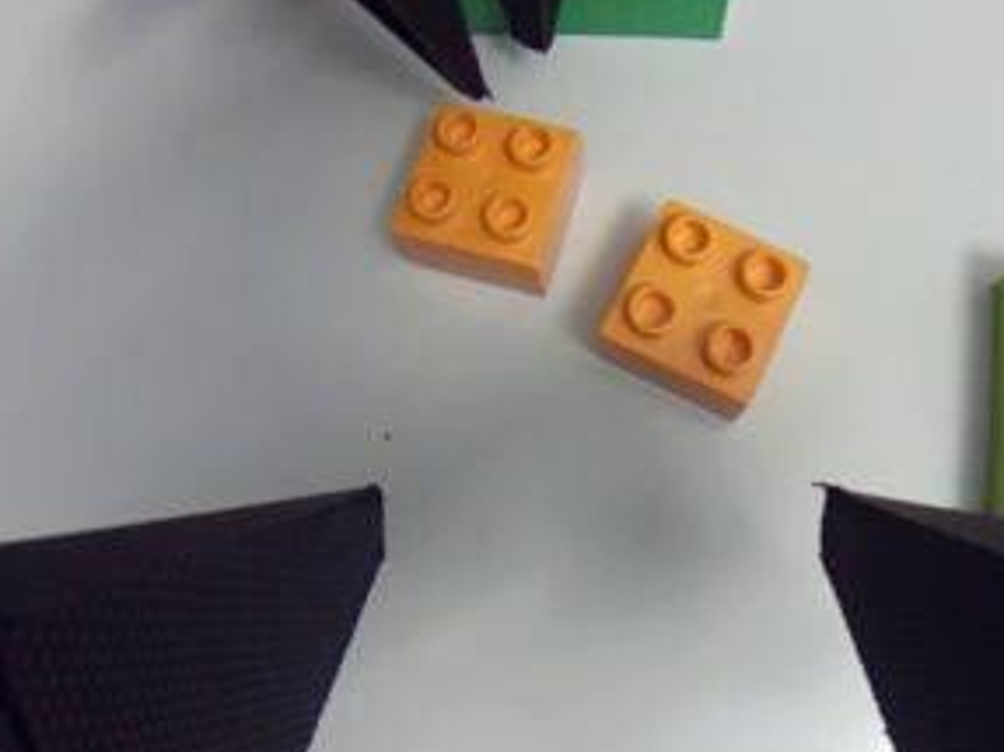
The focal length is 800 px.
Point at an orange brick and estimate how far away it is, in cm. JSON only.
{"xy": [708, 288], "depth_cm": 15.1}
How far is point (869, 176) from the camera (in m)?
0.180
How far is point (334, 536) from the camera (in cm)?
9.6
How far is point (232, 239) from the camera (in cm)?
17.6
